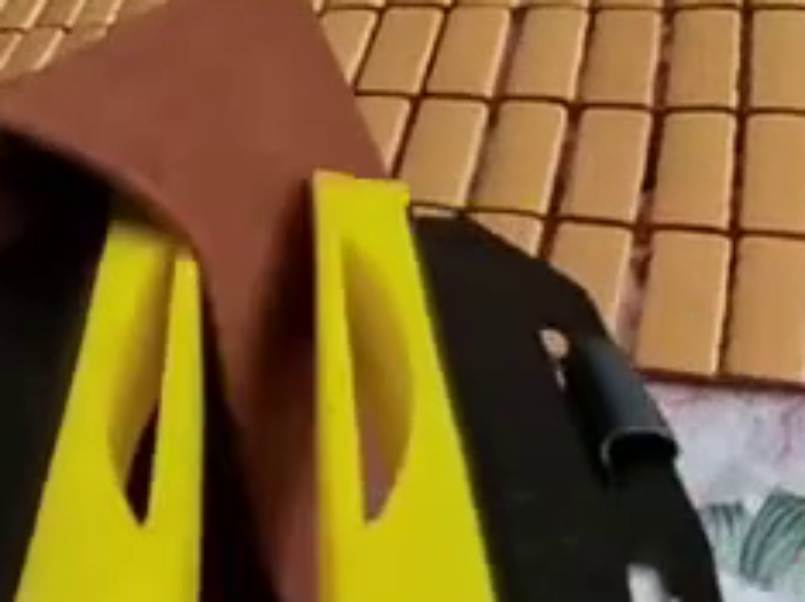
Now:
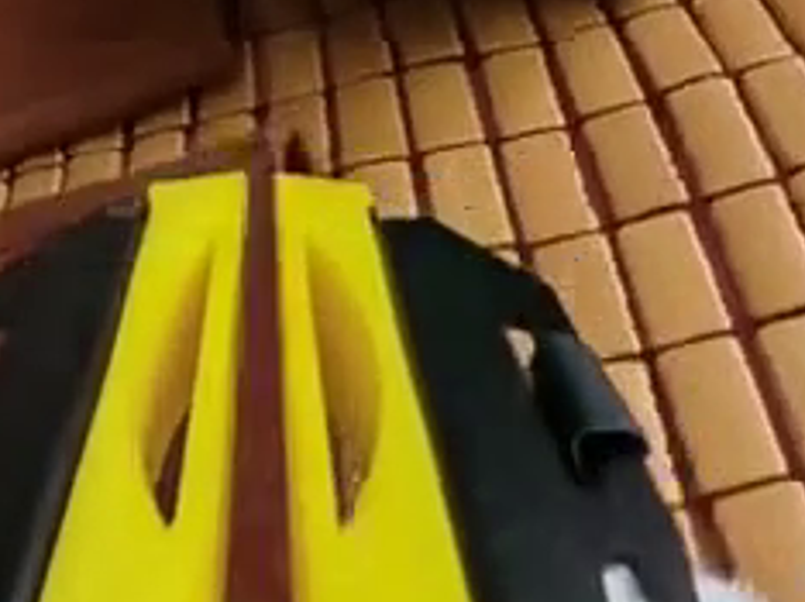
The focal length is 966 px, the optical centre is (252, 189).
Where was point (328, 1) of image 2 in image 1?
out of view
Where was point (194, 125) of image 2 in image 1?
out of view
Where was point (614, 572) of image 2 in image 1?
on the gripper
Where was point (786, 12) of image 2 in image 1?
out of view
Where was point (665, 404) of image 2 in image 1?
out of view
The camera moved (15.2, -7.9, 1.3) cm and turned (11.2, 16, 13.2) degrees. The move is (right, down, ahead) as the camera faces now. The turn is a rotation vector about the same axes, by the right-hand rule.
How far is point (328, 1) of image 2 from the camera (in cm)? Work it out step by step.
Match in image 1: out of view, so can't triangulate
Estimated depth ≈ 36.1 cm
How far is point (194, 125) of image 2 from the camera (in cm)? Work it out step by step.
Match in image 1: out of view, so can't triangulate
Estimated depth ≈ 34.3 cm
